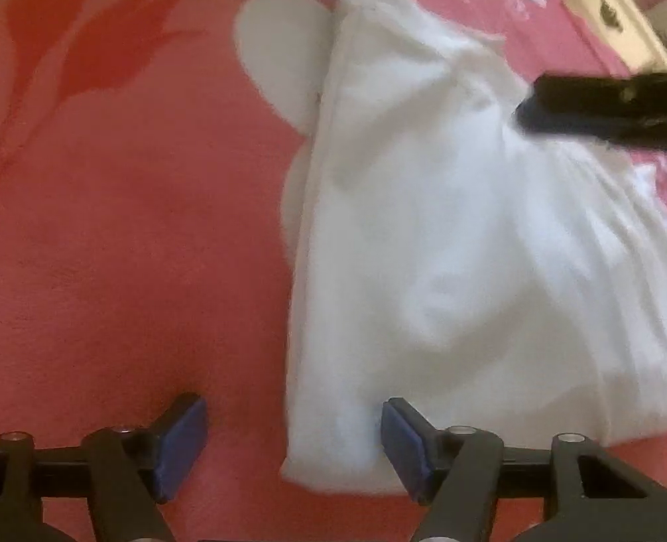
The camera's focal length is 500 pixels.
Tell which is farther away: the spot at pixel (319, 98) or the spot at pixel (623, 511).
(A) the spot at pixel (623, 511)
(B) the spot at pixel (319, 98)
(B) the spot at pixel (319, 98)
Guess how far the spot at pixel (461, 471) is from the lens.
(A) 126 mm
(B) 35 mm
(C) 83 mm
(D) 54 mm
(C) 83 mm
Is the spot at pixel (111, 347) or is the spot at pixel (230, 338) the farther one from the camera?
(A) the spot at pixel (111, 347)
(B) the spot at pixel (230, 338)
(B) the spot at pixel (230, 338)
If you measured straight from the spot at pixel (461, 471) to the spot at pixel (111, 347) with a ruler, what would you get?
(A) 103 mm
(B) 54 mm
(A) 103 mm
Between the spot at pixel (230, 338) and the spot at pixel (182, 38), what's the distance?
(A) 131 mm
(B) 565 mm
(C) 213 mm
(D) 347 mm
(A) 131 mm
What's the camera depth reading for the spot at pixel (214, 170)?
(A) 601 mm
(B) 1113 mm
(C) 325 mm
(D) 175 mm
(D) 175 mm
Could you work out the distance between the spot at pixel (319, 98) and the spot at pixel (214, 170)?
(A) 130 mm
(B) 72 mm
(B) 72 mm
